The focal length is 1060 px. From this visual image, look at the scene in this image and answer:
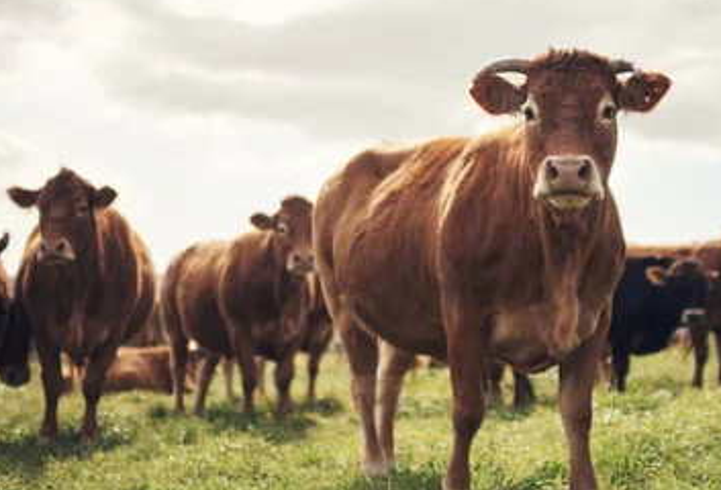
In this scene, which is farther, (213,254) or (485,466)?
(213,254)

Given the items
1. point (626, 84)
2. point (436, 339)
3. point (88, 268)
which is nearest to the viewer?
point (626, 84)

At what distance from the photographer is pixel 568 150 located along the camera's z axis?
5.90 metres

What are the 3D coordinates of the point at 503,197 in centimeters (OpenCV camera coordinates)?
(88, -30, 658)

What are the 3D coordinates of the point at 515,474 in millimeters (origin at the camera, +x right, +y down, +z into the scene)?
(1099, 1630, 7606)

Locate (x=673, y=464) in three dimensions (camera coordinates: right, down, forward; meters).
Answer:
(2.24, 1.58, 7.76)

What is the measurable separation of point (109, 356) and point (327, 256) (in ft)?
12.5

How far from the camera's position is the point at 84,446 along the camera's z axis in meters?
10.7

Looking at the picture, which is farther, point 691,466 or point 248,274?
point 248,274

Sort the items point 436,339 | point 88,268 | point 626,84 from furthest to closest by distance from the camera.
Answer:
point 88,268
point 436,339
point 626,84

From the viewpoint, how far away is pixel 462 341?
6592 mm

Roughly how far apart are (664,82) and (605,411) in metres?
5.16

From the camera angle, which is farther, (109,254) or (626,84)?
(109,254)

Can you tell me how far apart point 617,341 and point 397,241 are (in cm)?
977

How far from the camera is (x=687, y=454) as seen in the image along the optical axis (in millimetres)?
8034

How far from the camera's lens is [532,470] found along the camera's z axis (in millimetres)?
7853

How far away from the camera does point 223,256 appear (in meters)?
16.0

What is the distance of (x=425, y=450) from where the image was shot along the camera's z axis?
31.7 feet

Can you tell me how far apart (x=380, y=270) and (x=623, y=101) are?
2313mm

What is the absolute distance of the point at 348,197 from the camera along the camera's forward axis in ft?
29.8

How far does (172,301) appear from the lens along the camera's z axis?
17.4 m

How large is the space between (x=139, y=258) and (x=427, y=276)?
256 inches

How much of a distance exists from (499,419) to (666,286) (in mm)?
5799
